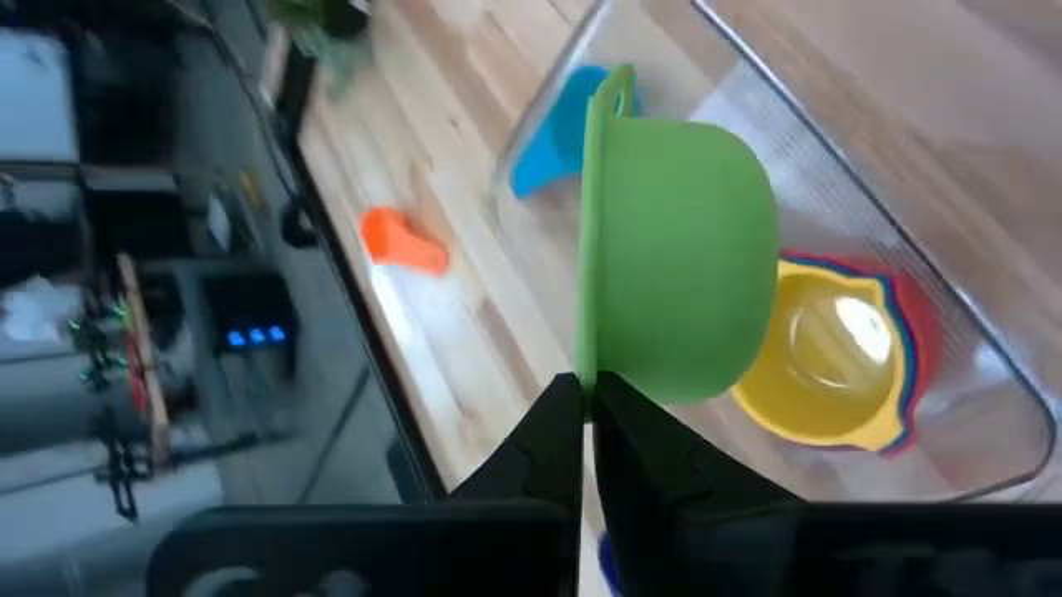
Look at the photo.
**I'd like the real length of the green measuring cup near [681, 213], please. [meters]**
0.060 m

